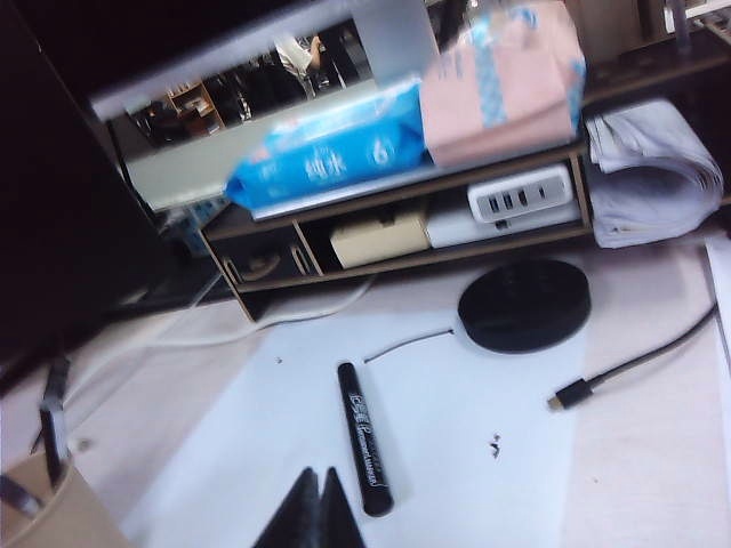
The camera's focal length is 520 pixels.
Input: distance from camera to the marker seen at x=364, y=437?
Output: 34 cm
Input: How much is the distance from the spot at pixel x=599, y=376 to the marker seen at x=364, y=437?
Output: 15 cm
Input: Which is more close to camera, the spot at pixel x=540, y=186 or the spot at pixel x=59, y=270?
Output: the spot at pixel x=540, y=186
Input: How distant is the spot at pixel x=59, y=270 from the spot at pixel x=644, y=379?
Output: 59 cm
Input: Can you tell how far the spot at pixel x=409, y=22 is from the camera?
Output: 51 cm
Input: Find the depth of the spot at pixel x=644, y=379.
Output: 32 cm
